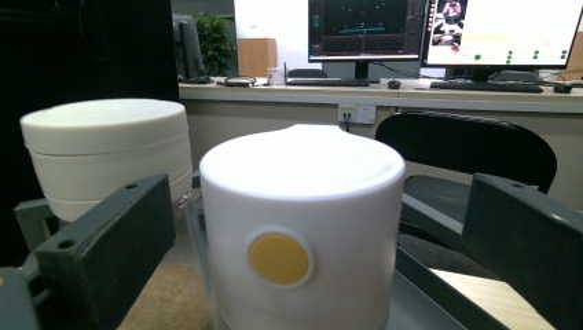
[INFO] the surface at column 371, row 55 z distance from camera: 1.67 metres.
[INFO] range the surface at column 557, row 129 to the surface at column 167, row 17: 1.68 metres.
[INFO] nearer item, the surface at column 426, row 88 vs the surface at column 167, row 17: The surface at column 167, row 17.
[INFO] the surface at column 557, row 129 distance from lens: 1.23 metres.
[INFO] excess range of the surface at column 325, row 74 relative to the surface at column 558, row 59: 0.56 metres.
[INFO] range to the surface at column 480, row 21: 1.41 metres.
